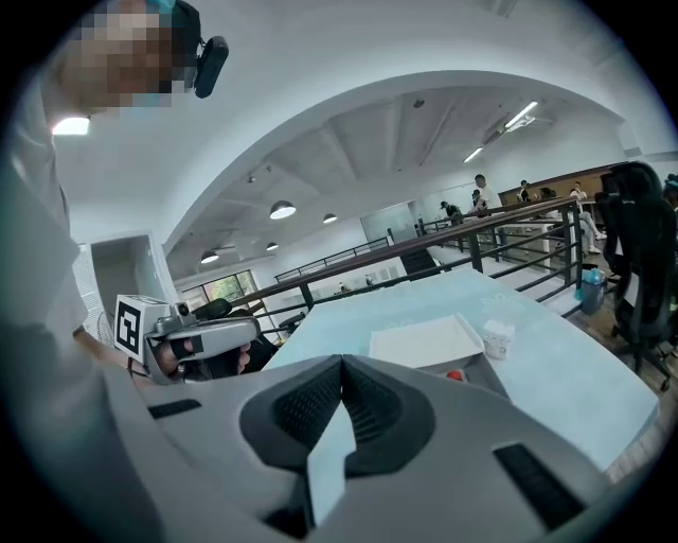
What's the length of the vector from the point at x=334, y=207 to the point at x=389, y=130? In meters, please. A rough figure will do. Answer in JSON. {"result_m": 3.5}
Tell me the distance from the camera to the point at x=334, y=207. In meters, please. A rough figure will do. Answer in JSON. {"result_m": 6.1}
The point at x=254, y=149 vs the point at x=391, y=309, which is nearer the lens? Answer in JSON. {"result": "point at x=391, y=309"}
Which is nearest the camera out of the point at x=381, y=130 and the point at x=232, y=149? Answer in JSON. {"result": "point at x=232, y=149"}
Do you think the point at x=389, y=130 or the point at x=325, y=177 is closer to the camera? Answer in JSON. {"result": "point at x=389, y=130"}
Please estimate how far the point at x=381, y=130 lies from the point at x=325, y=177. In meters, please. A rough figure will do. Answer in JSON. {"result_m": 2.3}
